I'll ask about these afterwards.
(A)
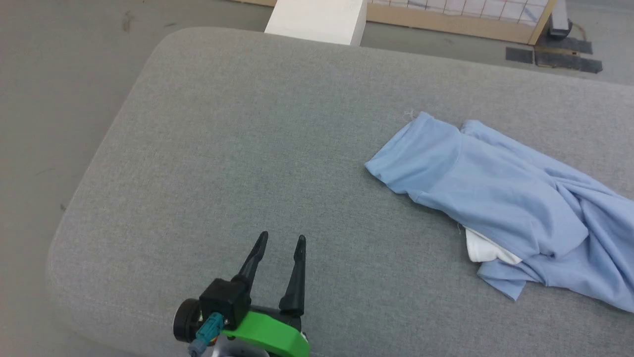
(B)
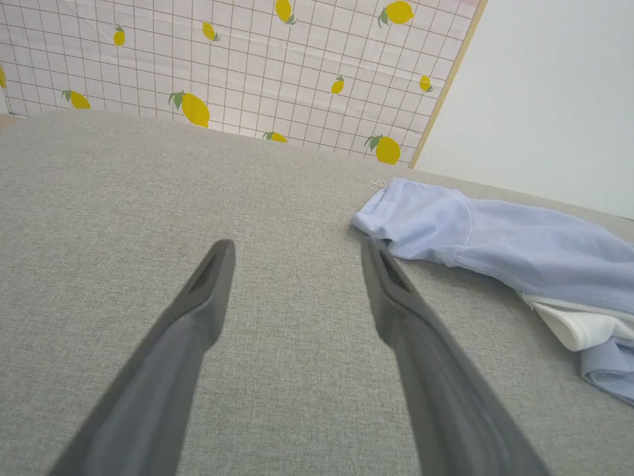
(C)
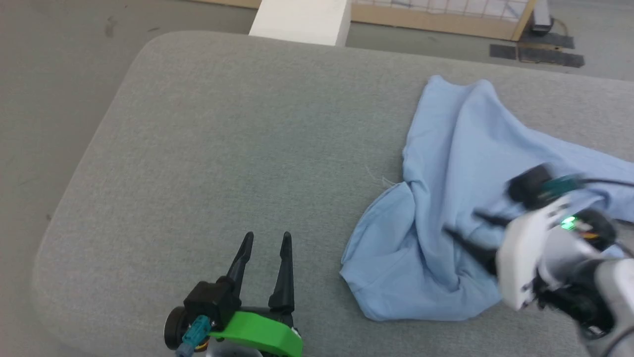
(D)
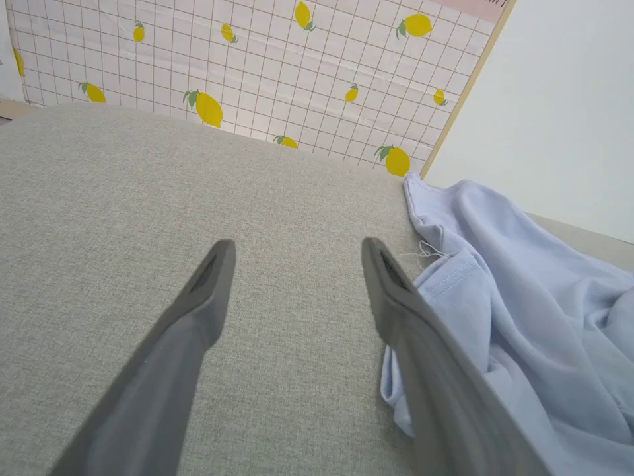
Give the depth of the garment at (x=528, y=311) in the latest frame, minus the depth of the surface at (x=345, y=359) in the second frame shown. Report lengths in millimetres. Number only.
46

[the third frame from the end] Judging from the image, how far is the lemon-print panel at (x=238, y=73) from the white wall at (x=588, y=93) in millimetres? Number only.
1140

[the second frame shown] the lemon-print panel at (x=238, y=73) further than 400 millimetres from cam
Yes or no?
Yes.

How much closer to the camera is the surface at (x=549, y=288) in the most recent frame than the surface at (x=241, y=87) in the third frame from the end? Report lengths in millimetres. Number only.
531

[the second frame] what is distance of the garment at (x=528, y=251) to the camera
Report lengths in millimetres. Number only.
266

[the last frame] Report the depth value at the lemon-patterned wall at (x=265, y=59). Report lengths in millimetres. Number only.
827

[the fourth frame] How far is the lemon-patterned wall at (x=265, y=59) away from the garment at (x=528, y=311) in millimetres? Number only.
835

